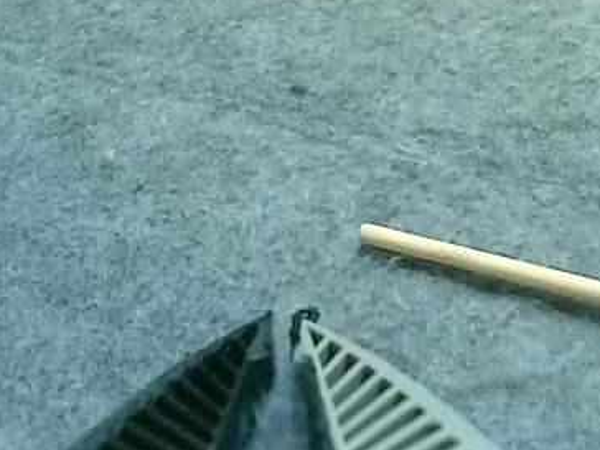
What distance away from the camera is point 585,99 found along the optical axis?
212mm

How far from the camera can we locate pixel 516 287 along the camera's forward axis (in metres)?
0.19

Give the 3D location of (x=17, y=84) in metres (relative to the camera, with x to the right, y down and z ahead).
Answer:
(-0.096, -0.048, 0.254)

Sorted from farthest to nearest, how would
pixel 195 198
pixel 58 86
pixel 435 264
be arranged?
pixel 58 86 → pixel 195 198 → pixel 435 264

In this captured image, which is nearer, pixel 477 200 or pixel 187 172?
pixel 477 200

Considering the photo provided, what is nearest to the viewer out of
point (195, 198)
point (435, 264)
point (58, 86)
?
point (435, 264)

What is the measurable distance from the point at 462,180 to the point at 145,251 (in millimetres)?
92

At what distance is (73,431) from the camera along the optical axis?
0.19 m

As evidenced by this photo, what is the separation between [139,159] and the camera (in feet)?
0.75

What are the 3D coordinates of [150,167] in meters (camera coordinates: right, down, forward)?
(-0.046, -0.018, 0.227)

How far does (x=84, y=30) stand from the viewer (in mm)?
261

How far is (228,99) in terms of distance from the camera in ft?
0.77

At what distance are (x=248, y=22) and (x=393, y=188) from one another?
0.08m

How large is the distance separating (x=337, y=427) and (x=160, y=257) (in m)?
0.12

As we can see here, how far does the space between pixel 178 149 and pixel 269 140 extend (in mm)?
29

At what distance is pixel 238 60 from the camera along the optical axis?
0.24m

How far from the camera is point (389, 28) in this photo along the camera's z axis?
0.24 m

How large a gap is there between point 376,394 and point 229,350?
2.8cm

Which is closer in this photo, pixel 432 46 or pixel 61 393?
pixel 61 393

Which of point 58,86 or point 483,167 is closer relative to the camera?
point 483,167

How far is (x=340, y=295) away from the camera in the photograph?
0.643 ft

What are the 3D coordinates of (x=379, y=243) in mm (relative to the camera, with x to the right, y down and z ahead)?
(21, 5, 198)

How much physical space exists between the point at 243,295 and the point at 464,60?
99mm
